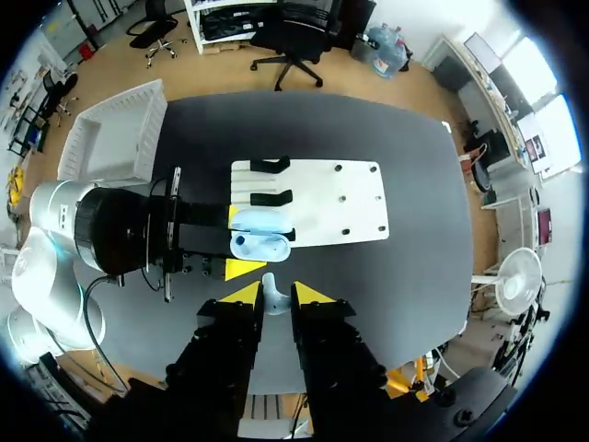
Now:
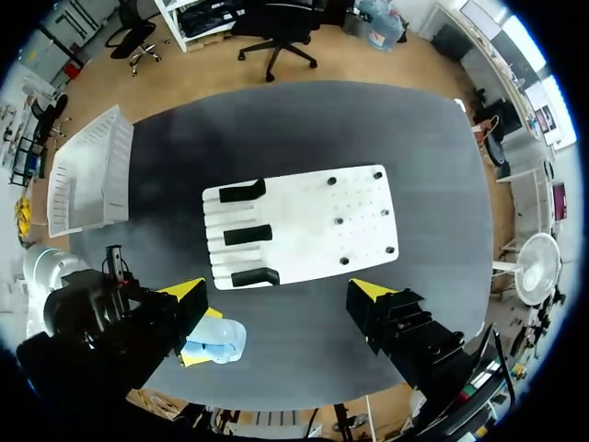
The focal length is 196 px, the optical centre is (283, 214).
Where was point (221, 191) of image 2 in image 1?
[251, 162]
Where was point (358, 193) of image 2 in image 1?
[358, 181]
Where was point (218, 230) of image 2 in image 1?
[242, 195]
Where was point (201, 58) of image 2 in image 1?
[215, 62]
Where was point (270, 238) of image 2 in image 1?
[290, 200]
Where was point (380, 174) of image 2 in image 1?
[375, 168]
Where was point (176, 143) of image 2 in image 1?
[210, 122]
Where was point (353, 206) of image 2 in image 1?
[354, 190]
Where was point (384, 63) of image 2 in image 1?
[384, 88]
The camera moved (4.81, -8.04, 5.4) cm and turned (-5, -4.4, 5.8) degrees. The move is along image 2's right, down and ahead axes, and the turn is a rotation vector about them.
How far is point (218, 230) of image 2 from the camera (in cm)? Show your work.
Same point in image 1: (242, 195)
Lens distortion: small
Without the rotation = (242, 195) rotated by (5, 4.4, -5.8) degrees = (255, 181)
Disparity in y = 181 - 230 = -49 px
Pixels from centre = 181 - 214 = -33 px
Depth = (focal length * move down - pixels from centre * move ahead) / disparity = (196 * (-8.04) - (-33) * 5.4) / (-49) = (-1575.84 - (-178.2)) / (-49) = -1397.64 / (-49) = 28.5 cm
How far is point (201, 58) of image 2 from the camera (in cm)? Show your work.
Same point in image 1: (215, 62)
Lens distortion: too large to triangulate
Estimated depth ≈ 114.6 cm
